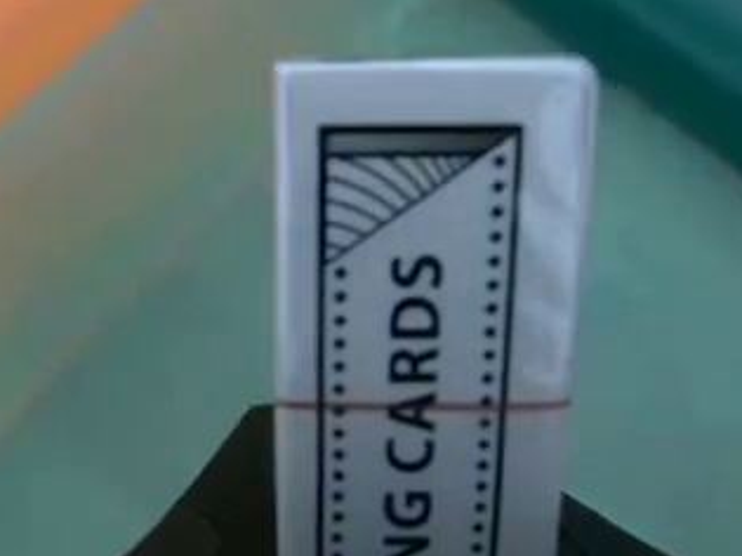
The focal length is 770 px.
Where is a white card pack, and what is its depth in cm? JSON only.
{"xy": [432, 149], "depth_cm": 5.0}
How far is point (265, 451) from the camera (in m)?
0.088
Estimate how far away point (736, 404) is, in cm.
16.7
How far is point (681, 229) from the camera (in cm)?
17.9
